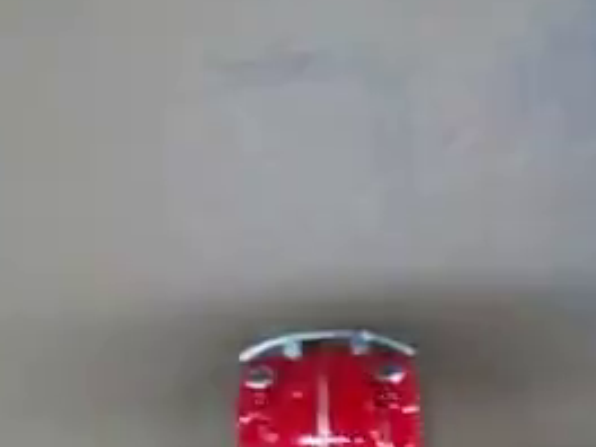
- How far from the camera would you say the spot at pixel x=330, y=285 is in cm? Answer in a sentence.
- The depth is 22.6 cm.
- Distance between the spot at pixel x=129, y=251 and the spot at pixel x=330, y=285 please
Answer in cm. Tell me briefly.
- Best guess: 5.4 cm.
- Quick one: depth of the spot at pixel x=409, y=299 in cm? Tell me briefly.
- 22.4 cm, roughly.
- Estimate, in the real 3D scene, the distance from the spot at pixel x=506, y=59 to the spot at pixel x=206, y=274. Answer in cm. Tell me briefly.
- Looks like 9.5 cm.
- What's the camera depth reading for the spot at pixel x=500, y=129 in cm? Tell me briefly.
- About 22.2 cm from the camera.
